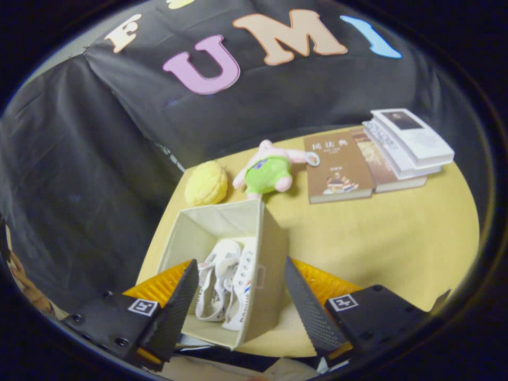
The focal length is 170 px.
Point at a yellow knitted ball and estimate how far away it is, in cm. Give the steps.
Position in the image: (206, 183)
Edges: (183, 189), (228, 178)
Size in the image = √((228 − 183)² + (189 − 178)²) = 46 px
Actual size ≈ 15.7 cm
Depth = focal length × actual size ÷ size in the image = 170 × 15.7 ÷ 46 = 58.0 cm
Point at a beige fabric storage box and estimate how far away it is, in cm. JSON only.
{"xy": [270, 249], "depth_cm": 26.6}
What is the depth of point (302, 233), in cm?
37.9
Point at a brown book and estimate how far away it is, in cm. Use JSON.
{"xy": [337, 168], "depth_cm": 40.6}
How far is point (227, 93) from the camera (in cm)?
61.7
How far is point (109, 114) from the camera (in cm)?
57.6
